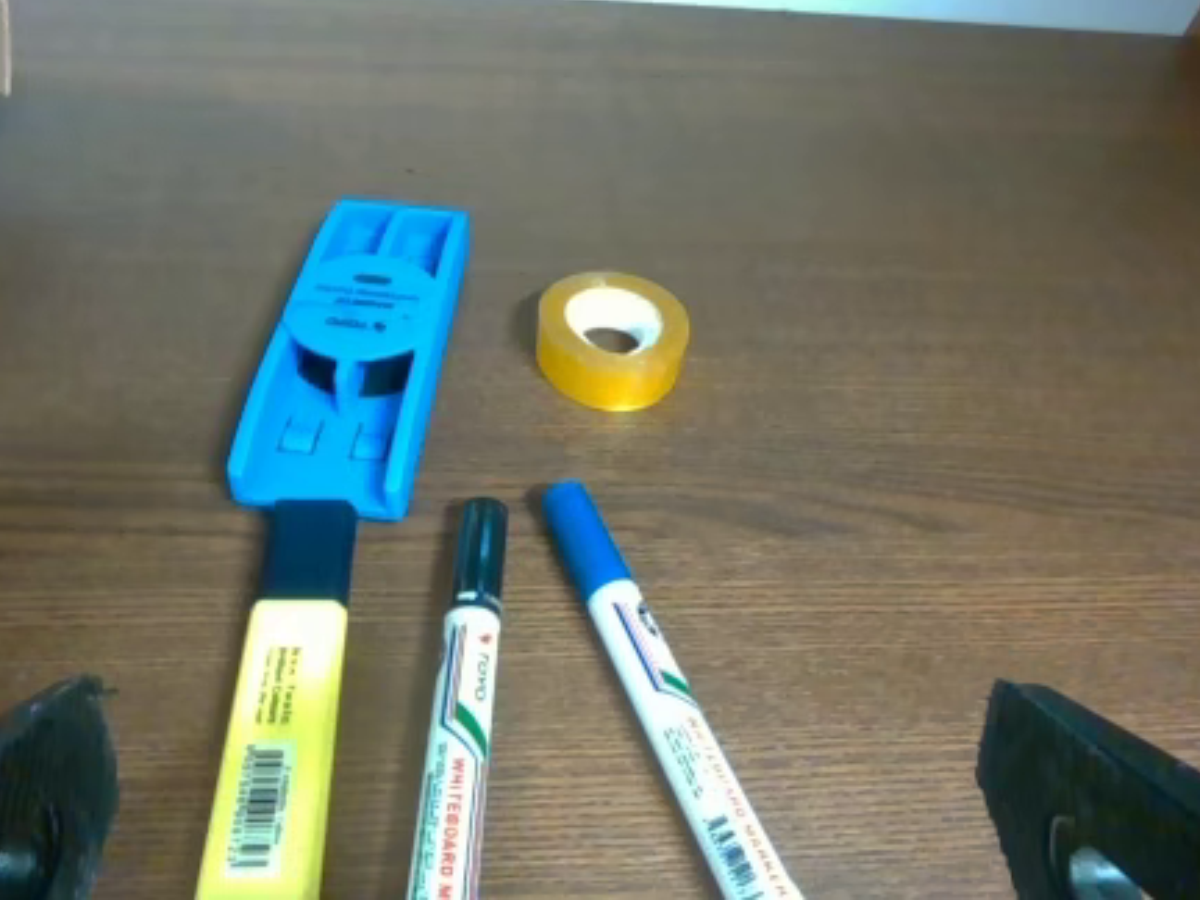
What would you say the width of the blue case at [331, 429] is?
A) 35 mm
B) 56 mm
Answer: B)
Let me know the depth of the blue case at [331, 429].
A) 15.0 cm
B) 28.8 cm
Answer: B)
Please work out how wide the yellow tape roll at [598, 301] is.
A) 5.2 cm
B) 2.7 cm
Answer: A)
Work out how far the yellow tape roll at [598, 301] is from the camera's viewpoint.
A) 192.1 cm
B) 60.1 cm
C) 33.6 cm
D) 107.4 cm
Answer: C)
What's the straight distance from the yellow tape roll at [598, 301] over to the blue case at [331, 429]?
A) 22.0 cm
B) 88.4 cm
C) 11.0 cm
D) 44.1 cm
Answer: C)
